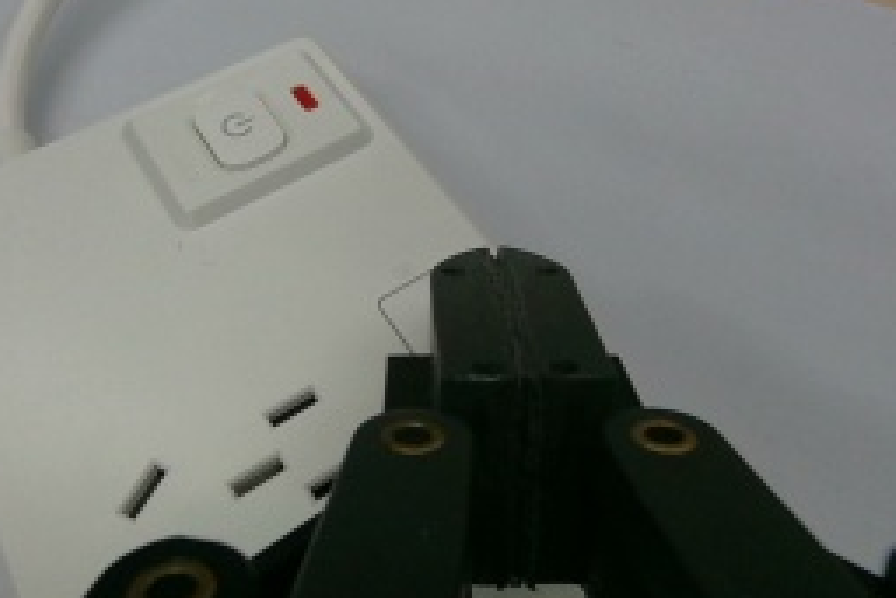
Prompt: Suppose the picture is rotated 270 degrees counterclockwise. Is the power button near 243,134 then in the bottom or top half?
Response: top

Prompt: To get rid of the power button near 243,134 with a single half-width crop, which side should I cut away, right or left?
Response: left

